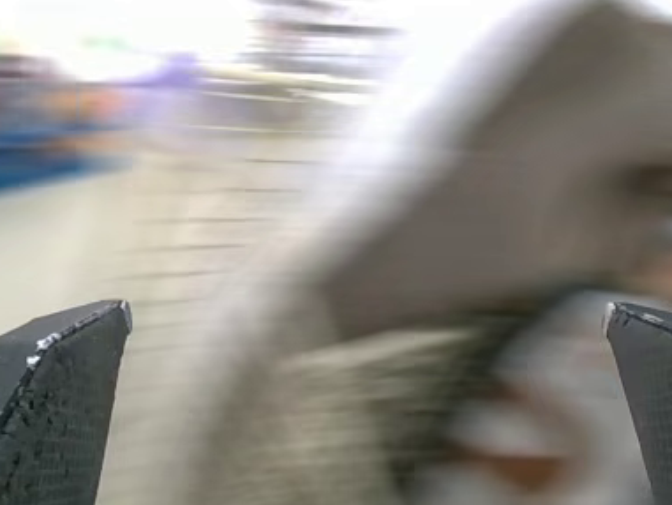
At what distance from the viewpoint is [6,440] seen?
0.062 meters

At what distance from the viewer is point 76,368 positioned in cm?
7.9

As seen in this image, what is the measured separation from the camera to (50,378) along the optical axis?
2.81 inches

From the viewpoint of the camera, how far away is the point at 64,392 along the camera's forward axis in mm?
75

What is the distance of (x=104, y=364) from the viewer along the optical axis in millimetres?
89

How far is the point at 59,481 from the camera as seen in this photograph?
0.239 feet

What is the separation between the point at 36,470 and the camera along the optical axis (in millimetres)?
67

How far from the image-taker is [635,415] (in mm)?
102

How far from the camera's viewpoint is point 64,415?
75 mm
